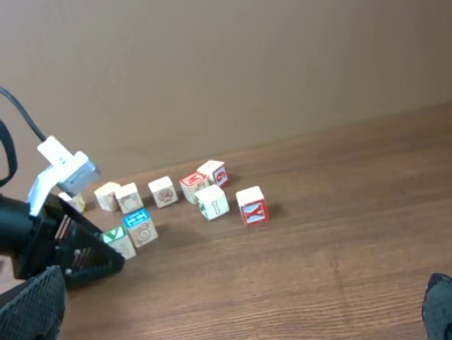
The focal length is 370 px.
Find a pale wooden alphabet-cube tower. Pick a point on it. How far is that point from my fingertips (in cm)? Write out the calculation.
Where the fingertips would meet: pixel (243, 291), depth: about 9.5 cm
Pale wooden alphabet-cube tower: pixel (210, 196), depth: about 46.4 cm
Ahead = object depth - fingertip depth = 46.4 - 9.5 = 36.9 cm
Right of the fingertips: about -4.2 cm
Down from the fingertips: about 1.8 cm
Total distance = sqrt(ahead^2 + right^2 + down^2) = sqrt(36.9^2 + (-4.2)^2 + 1.8^2) = 37.2 cm
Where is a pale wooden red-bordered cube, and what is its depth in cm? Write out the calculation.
Position in the image: (251, 201)
Edge pixels: (247, 189), (258, 223)
Size in the image = sqrt((258 - 247)^2 + (223 - 189)^2) = 36 px
Physical size: about 4.3 cm
Distance from the camera = focal length * physical size / size in the image = 370 * 4.3 / 36 = 44.2 cm
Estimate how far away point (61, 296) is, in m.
0.095
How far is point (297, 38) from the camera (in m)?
0.573
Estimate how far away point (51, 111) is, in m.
0.608
